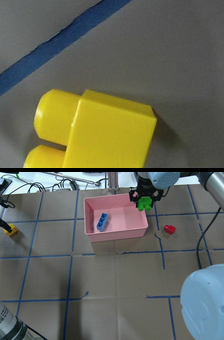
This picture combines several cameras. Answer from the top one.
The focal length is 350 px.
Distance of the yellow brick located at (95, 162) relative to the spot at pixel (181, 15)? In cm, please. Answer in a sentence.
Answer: Between the spot at pixel (181, 15) and the yellow brick located at (95, 162), the distance is 8.7 cm.
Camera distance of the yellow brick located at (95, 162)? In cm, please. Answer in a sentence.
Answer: Looking through the camera, the yellow brick located at (95, 162) is about 16.8 cm away.
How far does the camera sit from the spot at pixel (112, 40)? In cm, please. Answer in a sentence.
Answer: From the look of it, the spot at pixel (112, 40) is 18.8 cm from the camera.
